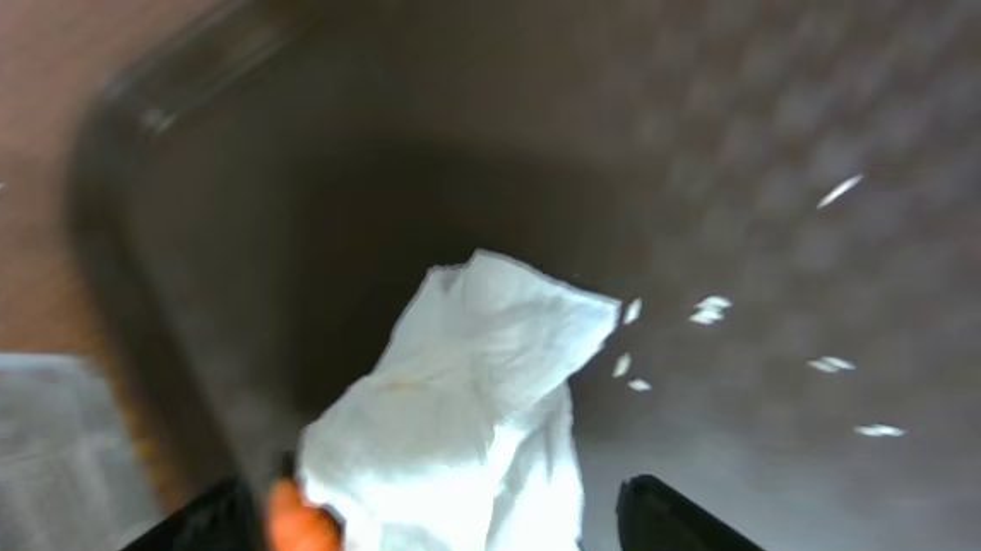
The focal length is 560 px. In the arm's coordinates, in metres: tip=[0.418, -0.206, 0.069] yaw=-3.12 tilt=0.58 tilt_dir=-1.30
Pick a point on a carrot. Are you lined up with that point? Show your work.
Carrot: pixel (305, 536)
Spot straight below the gripper: (464, 457)
Offset right in the picture ≈ -0.045 m
Offset up in the picture ≈ -0.024 m
Picture right, in the arm's axes = (cos(yaw), sin(yaw)) = (cos(-3.12), sin(-3.12)) = (-1.000, -0.022)
Picture up, in the arm's axes = (-sin(yaw), cos(yaw)) = (0.022, -1.000)
Move = offset right × picture right + offset up × picture up = -0.045 × (-1.000, -0.022) + (-0.024) × (0.022, -1.000) = (0.044, 0.025) m
New position = tip + move = (0.418, -0.206) + (0.044, 0.025) = (0.462, -0.181) m
Distance to move = √(0.044² + 0.025²) = 0.051 m
Lined up (within 0.02 m)? 0.051 ≥ 0.02, so no
